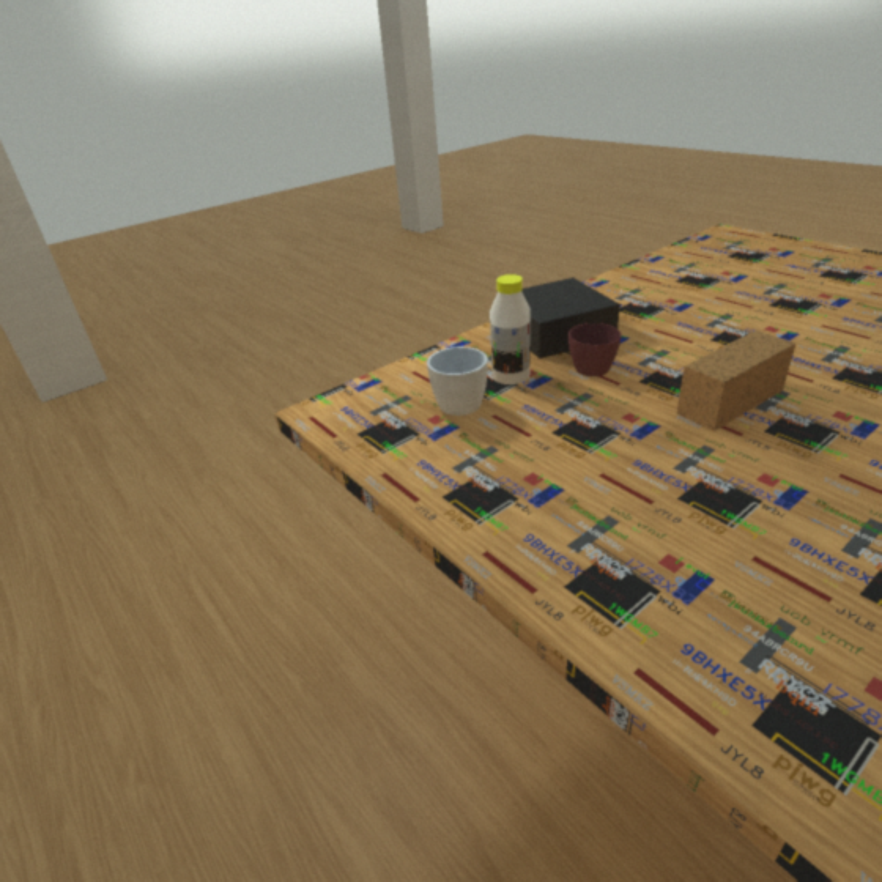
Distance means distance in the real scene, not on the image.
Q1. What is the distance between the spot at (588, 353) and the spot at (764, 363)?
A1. 19.4 cm

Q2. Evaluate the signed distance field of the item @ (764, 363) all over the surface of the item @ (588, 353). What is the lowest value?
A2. 10.7 cm

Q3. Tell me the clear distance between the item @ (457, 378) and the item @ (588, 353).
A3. 12.0 cm

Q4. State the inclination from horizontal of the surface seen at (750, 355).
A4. 0°

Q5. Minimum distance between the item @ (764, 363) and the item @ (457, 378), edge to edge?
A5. 21.6 cm

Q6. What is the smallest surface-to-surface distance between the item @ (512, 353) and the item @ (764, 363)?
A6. 18.8 cm

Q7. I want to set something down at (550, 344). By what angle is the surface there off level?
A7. 90°

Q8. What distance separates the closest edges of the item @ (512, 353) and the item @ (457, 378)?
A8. 3.5 cm

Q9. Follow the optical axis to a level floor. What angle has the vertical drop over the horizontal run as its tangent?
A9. 35°

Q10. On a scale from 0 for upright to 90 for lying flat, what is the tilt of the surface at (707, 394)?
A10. 0°

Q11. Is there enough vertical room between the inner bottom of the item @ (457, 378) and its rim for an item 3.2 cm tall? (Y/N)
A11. Y

